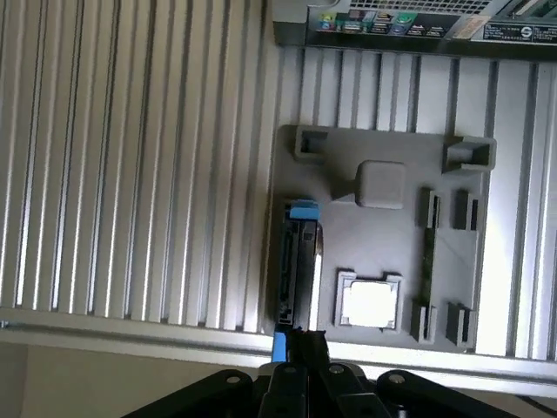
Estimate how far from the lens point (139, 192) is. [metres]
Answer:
about 0.361 metres
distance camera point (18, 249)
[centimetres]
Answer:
about 36.6 centimetres
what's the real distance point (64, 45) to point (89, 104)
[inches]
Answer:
about 2.7 inches
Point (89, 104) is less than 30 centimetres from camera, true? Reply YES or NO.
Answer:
NO
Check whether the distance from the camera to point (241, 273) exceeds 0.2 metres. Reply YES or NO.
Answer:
YES
